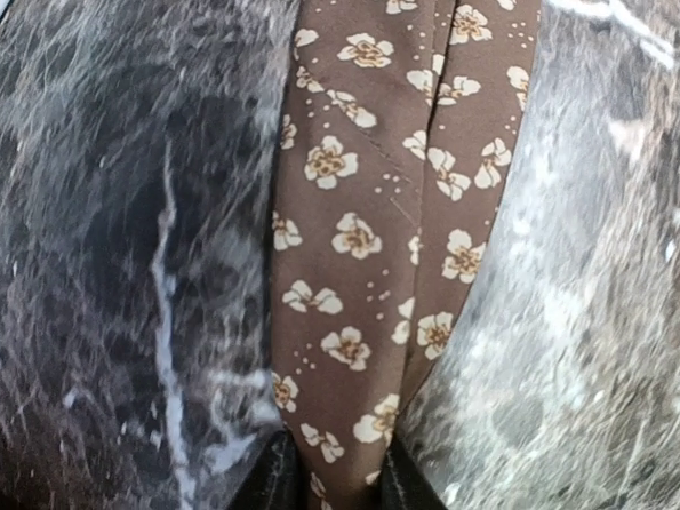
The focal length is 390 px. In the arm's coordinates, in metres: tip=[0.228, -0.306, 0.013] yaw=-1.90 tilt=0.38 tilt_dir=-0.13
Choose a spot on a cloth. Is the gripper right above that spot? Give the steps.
Cloth: at (407, 92)
Spot straight below the gripper: (334, 445)
Error right in the image ≈ 0.018 m
Error up in the image ≈ 0.086 m
Image right, in the arm's axes = (cos(yaw), sin(yaw)) = (cos(-1.90), sin(-1.90)) = (-0.323, -0.946)
Image up, in the arm's axes = (-sin(yaw), cos(yaw)) = (0.946, -0.323)
Move = error right × image right + error up × image up = 0.018 × (-0.323, -0.946) + 0.086 × (0.946, -0.323) = (0.076, -0.045) m
Goal = tip + move = (0.228, -0.306) + (0.076, -0.045) = (0.304, -0.351) m
Length of the move = √(0.076² + (-0.045)²) = 0.088 m
Lined up (within 0.02 m)? 0.088 ≥ 0.02, so no
